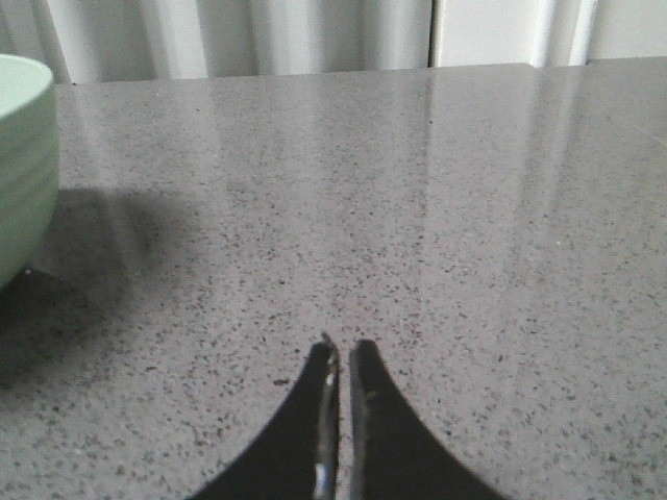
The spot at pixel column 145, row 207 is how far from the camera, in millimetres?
331 mm.

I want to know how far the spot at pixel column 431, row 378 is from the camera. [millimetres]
198 mm.

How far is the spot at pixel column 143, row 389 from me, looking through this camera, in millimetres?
198 mm.

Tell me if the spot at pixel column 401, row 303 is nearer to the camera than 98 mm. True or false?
False.

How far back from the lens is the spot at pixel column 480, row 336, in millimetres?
217 mm.

